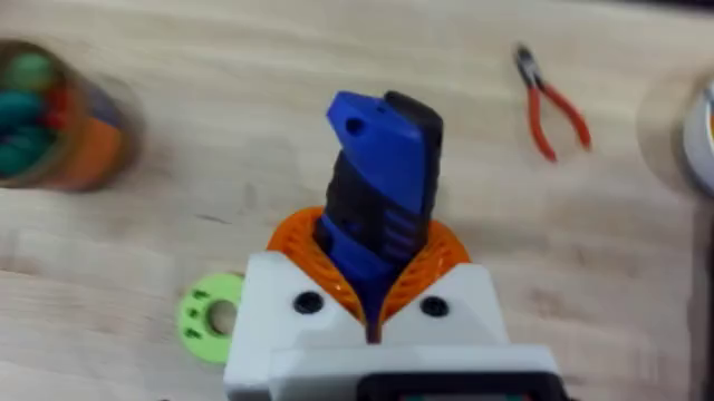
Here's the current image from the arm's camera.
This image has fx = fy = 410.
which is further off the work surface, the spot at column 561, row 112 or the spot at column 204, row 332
spot at column 204, row 332

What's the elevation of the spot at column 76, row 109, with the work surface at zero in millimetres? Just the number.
99

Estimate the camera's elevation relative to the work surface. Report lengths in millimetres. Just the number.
451

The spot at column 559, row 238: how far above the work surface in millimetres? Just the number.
0

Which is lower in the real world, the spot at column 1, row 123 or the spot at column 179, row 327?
spot at column 179, row 327

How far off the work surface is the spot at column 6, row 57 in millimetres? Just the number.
92

